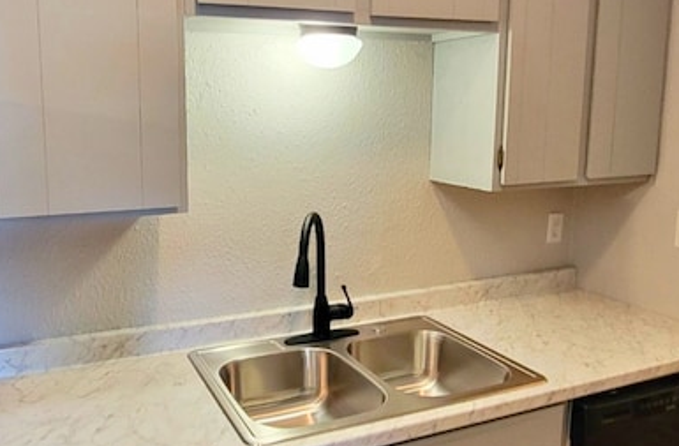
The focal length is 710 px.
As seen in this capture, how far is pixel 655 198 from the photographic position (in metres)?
2.28

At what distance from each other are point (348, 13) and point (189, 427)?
1037 mm

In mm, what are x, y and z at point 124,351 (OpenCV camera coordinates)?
(-575, 347, 1931)

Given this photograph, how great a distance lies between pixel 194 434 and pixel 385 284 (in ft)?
3.13

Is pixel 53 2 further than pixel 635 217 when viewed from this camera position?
No

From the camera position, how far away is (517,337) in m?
2.08

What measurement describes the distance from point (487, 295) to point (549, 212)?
0.40 m

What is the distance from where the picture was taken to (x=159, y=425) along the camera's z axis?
153 cm

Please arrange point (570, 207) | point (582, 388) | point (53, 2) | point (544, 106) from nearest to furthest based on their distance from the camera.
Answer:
1. point (53, 2)
2. point (582, 388)
3. point (544, 106)
4. point (570, 207)

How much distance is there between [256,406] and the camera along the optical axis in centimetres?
195

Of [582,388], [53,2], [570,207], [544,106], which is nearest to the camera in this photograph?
[53,2]

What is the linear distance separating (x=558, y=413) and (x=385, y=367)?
58 centimetres

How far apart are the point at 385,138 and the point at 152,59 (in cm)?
87

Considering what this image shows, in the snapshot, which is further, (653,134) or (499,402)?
(653,134)

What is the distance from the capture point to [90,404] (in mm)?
1644

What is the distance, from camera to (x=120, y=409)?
1.61 metres

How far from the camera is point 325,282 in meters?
2.14

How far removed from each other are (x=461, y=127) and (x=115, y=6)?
3.50 ft

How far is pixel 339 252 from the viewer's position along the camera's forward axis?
7.22 ft

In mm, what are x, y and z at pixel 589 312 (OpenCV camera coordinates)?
(844, 303, 2313)

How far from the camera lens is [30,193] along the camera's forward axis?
4.94 feet

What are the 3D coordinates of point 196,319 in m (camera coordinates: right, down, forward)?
(-0.40, 0.28, 2.04)

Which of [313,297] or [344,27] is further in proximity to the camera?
[313,297]
